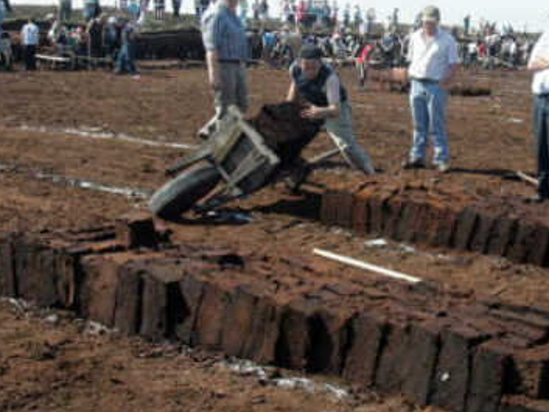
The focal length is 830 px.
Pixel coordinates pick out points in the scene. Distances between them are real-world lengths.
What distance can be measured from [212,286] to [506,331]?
1.68 m

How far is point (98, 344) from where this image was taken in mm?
5041

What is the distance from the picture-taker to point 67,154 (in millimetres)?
11134

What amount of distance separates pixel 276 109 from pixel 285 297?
3678 mm

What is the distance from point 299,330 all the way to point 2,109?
12.5m

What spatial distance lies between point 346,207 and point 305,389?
11.1ft

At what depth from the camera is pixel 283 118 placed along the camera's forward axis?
8.09m

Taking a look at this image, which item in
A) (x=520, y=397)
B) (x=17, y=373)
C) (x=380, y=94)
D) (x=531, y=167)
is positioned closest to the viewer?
(x=520, y=397)

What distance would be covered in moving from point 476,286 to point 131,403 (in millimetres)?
2877

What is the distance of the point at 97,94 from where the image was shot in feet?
64.4

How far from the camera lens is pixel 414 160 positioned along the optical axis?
10340mm

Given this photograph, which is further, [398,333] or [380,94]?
[380,94]

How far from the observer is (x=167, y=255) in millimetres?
5363

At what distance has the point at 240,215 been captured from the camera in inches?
320

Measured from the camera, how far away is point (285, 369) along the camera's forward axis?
4.68 meters

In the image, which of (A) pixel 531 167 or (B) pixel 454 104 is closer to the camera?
(A) pixel 531 167

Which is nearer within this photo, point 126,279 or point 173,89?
point 126,279

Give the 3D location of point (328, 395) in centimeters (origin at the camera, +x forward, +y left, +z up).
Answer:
(437, -29, -100)

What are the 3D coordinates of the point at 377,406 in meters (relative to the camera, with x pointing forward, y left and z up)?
(4.24, -0.53, -1.03)

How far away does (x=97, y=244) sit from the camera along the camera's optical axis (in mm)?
5532

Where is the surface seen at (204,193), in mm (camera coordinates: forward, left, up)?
(7952, 656, 119)

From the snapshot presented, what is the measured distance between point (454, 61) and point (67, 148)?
5375 millimetres

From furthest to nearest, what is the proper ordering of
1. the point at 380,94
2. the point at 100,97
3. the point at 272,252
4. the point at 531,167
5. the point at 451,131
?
the point at 380,94
the point at 100,97
the point at 451,131
the point at 531,167
the point at 272,252
